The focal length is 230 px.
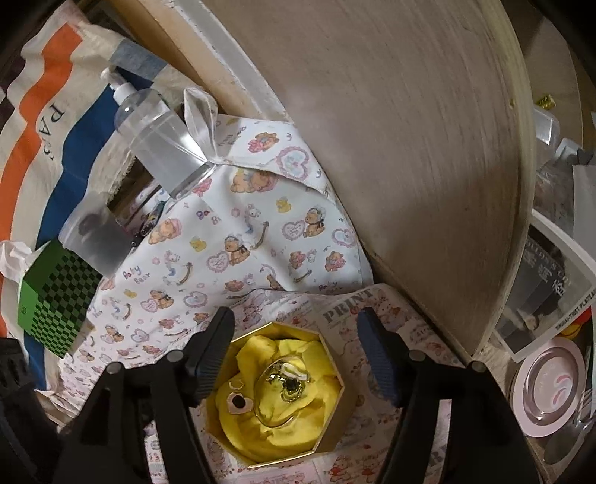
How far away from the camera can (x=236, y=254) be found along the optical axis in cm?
26.4

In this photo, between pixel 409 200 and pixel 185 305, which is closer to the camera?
pixel 409 200

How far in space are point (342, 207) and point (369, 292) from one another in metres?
0.091

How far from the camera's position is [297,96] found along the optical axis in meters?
0.136

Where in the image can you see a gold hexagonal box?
(328,447)

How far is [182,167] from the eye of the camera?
23.0 cm

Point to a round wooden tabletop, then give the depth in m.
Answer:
(410, 149), 0.075 m

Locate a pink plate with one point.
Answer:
[548, 387]

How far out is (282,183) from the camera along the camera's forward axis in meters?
0.232

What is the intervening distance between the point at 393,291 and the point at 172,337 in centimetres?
32.0

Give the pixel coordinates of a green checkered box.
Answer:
(52, 305)

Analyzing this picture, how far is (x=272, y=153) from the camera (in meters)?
0.196

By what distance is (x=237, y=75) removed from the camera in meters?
0.236

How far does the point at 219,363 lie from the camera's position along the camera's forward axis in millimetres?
83

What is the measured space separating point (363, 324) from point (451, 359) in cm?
10.4

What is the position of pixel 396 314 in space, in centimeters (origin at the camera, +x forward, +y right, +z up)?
(18.5, 8.9, -5.6)

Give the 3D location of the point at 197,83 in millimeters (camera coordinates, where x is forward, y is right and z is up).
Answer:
(239, -142, 241)

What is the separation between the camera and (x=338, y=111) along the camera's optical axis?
0.338 feet

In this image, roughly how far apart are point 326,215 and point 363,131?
0.173 metres

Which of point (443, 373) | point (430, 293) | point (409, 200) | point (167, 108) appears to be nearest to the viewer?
point (443, 373)

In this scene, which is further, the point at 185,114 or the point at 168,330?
the point at 168,330
